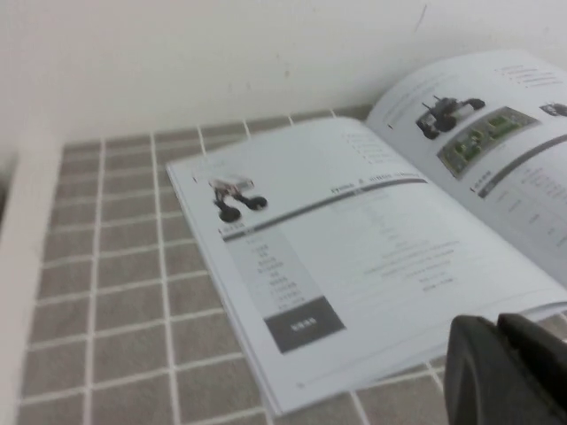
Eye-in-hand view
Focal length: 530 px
Estimate depth: the surface at (299, 27).
Answer: 0.545 metres.
Could you figure out which of the surface at (380, 149) and the surface at (96, 263) is farther away?
Answer: The surface at (380, 149).
Could you estimate how far the surface at (121, 256) is from the camera?
Answer: 0.414 metres.
How far away does the surface at (52, 363) sit from the point where this was shot?
Answer: 0.336 metres.
Quick one: depth of the surface at (190, 103)?
Answer: 0.567 metres.
